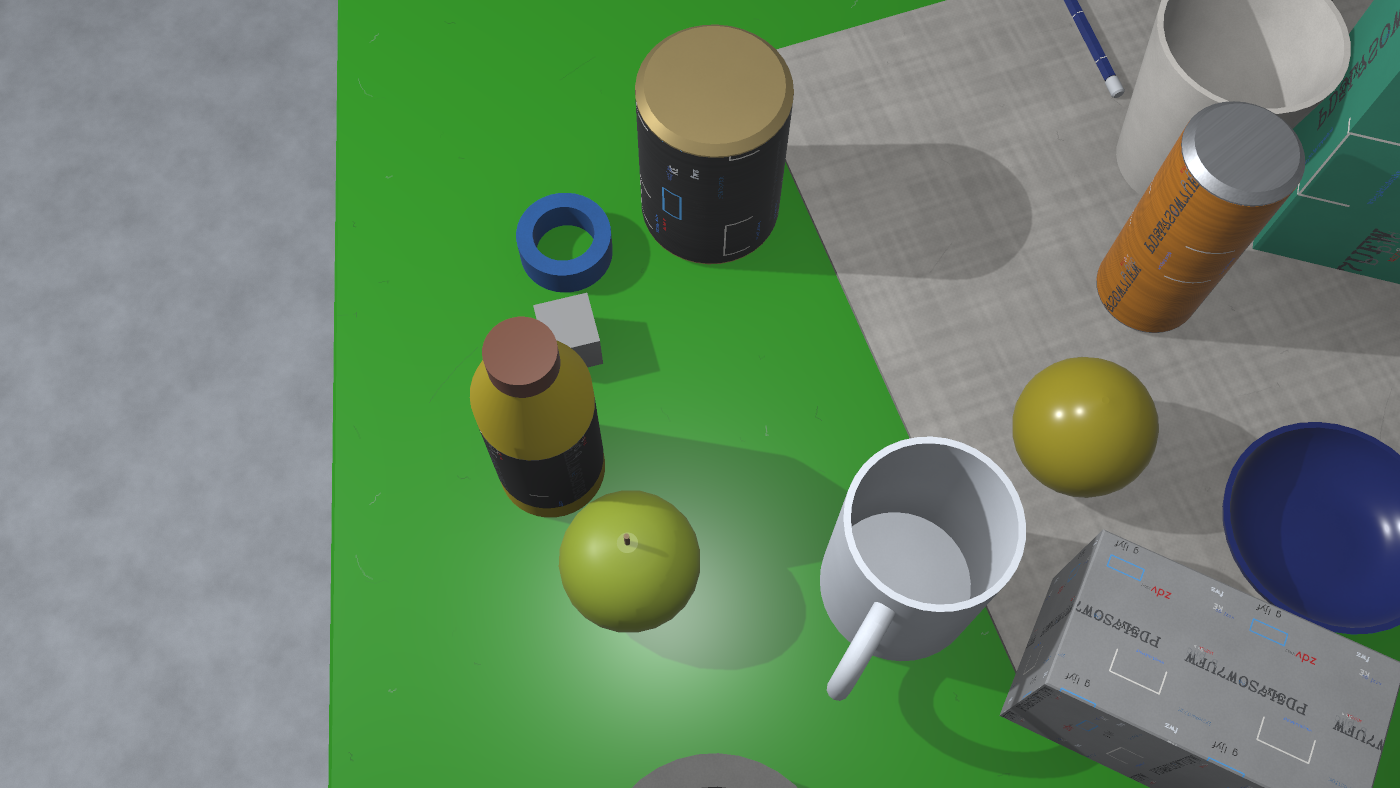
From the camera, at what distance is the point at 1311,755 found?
1.663ft

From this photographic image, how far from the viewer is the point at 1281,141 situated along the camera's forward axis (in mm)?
556

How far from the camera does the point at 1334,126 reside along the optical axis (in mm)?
609

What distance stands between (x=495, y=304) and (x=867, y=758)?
0.964 feet

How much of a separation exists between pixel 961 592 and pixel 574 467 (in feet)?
0.63

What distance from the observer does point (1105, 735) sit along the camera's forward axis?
21.28 inches

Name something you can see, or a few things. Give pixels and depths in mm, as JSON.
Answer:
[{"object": "can", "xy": [1199, 214], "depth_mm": 566}]

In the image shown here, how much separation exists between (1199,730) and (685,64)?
0.36 m

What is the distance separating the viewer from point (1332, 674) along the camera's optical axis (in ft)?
1.70

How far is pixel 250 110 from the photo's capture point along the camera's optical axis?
5.386 ft

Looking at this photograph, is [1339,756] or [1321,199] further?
[1321,199]

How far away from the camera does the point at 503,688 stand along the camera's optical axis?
0.60 m

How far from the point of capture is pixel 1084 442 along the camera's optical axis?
0.58m

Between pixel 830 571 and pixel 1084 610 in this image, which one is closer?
pixel 1084 610

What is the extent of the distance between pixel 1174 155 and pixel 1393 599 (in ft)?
0.77

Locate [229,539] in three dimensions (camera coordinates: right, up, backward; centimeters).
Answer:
(-51.9, -16.1, -142.3)

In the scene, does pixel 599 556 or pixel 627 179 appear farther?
pixel 627 179

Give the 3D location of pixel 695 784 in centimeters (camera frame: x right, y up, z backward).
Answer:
(-0.2, -16.9, -55.8)
